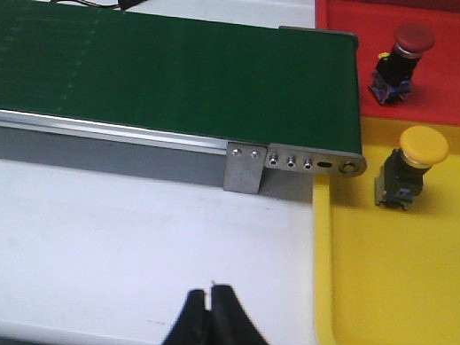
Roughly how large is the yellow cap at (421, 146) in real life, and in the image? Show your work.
Actual span ≈ 3.7 cm
Opposite edges: (404, 155), (443, 135)
Apparent span = √((443 - 404)² + (155 - 135)²) = 44 px
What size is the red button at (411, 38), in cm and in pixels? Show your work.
Actual span ≈ 3.7 cm
Opposite edges: (394, 38), (434, 38)
Apparent span = 434 - 394 = 40 px
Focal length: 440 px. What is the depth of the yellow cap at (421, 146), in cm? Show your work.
Distance = focal length · actual span / apparent span = 440 · 3.7 / 44 = 37.0 cm
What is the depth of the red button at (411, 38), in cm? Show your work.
Distance = focal length · actual span / apparent span = 440 · 3.7 / 40 = 40.7 cm
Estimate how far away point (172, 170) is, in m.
0.42
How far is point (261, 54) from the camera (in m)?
0.41
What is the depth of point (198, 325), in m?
0.09
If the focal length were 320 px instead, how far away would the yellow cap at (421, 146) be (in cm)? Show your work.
Distance = focal length · actual span / apparent span = 320 · 3.7 / 44 = 26.9 cm
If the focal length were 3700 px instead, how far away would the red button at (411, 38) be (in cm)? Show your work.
Distance = focal length · actual span / apparent span = 3700 · 3.7 / 40 = 342.2 cm
